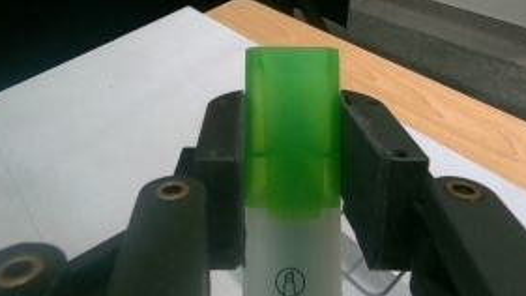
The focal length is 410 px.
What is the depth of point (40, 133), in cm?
41.4
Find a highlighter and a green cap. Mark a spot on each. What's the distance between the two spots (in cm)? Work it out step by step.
Highlighter: pixel (292, 263), depth: about 8.0 cm
Green cap: pixel (291, 72), depth: about 8.6 cm
Difference in the image plane: about 3.8 cm
Depth difference = 8.6 - 8.0 = 0.6 cm
Total distance = sqrt(difference in the image plane^2 + depth difference^2) = sqrt(3.8^2 + 0.6^2) = 3.8 cm
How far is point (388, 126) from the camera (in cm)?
7.8
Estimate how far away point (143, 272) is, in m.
0.05
